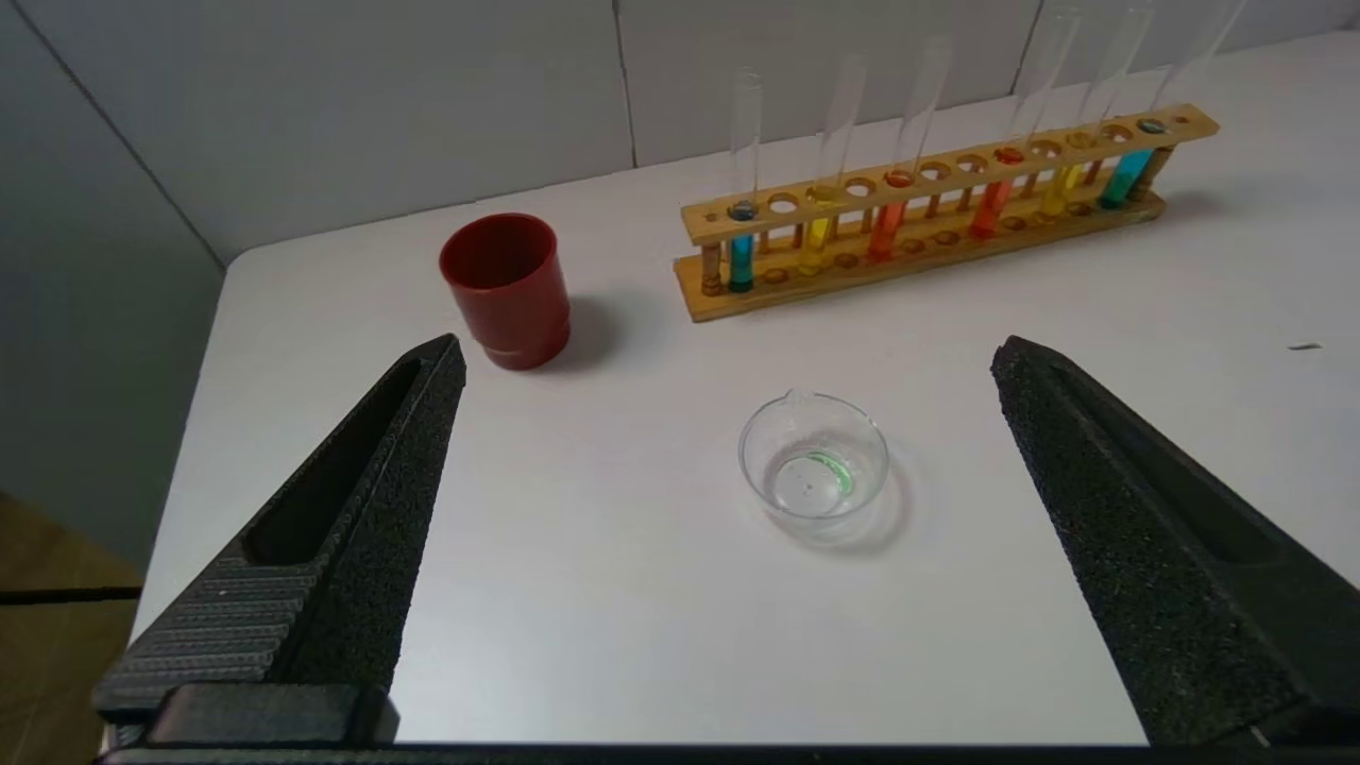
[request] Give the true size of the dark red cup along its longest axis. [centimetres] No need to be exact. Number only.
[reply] 11
